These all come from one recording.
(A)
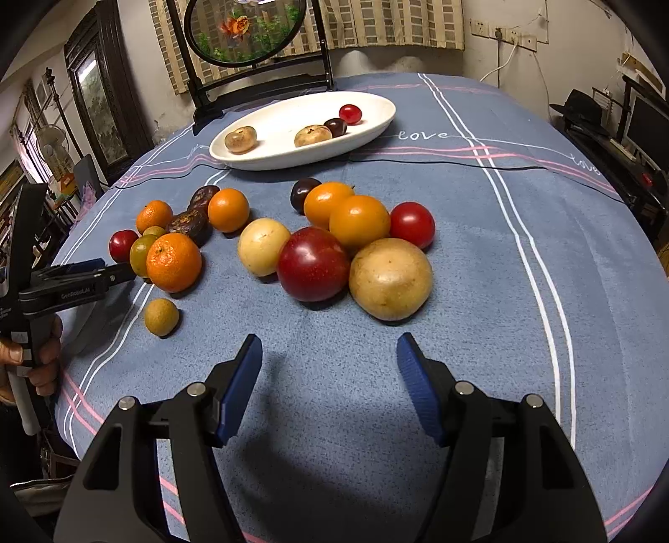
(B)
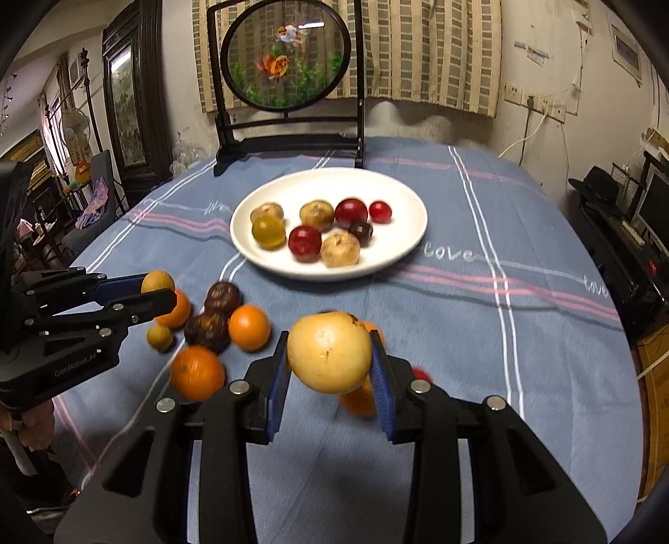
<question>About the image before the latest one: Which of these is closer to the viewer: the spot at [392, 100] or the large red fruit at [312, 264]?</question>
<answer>Pretty sure it's the large red fruit at [312, 264].</answer>
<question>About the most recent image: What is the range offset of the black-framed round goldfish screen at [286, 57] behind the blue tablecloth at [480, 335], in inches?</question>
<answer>Roughly 7.7 inches farther from the camera.</answer>
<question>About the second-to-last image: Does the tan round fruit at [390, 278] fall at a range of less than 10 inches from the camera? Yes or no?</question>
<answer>yes</answer>
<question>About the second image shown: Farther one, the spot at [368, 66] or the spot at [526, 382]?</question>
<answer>The spot at [368, 66] is more distant.</answer>
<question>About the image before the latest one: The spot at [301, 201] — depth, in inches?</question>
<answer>Roughly 7.9 inches from the viewpoint.</answer>
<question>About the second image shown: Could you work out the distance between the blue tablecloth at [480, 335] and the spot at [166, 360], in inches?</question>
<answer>My estimate is 12.1 inches.</answer>
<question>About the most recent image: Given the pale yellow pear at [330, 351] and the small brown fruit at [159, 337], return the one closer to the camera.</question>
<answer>The pale yellow pear is nearer the lens.</answer>
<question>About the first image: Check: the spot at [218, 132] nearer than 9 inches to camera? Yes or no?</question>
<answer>no</answer>
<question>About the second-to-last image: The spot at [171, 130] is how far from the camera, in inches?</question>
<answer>Looks like 47.8 inches.</answer>
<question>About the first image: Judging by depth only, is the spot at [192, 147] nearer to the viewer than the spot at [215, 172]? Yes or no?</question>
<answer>no</answer>
